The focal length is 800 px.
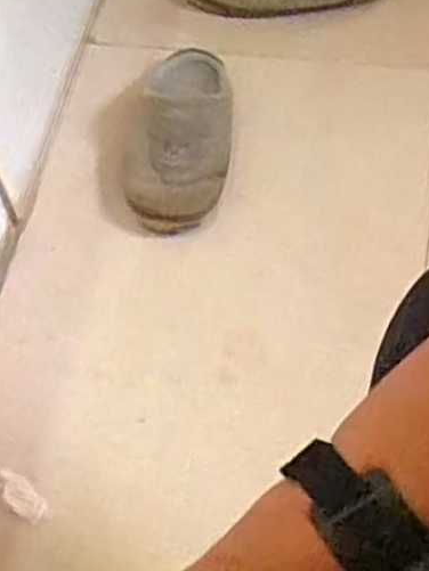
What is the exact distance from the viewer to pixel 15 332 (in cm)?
87.4

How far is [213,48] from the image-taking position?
3.461 feet

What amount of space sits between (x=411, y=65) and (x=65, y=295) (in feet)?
1.691

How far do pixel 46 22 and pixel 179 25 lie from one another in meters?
0.218

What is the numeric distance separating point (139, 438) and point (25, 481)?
0.125 meters

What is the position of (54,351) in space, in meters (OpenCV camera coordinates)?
(-0.174, 0.072, 0.858)

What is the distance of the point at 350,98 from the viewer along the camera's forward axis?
3.369ft

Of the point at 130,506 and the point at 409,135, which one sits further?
the point at 409,135

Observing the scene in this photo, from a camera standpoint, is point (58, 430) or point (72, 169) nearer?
point (58, 430)

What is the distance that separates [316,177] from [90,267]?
0.932ft

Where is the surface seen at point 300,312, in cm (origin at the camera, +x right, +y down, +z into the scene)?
(9.3, 3.1, 89.7)

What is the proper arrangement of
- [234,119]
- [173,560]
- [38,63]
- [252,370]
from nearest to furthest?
[173,560], [252,370], [234,119], [38,63]

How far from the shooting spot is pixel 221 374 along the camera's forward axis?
0.849m

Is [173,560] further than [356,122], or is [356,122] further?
[356,122]

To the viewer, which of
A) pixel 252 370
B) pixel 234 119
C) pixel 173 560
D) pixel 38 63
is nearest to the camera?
pixel 173 560

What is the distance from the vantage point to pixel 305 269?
91.9cm

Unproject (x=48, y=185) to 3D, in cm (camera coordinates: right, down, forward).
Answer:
(-20.2, -12.2, 97.2)

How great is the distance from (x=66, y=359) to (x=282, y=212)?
0.968 ft

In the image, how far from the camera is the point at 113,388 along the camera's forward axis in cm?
83.3

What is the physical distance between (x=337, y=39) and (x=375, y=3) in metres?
0.067

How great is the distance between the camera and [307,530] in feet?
1.058

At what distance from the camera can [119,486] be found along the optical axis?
79.1 centimetres

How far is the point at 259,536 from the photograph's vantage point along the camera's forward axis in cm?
32.6
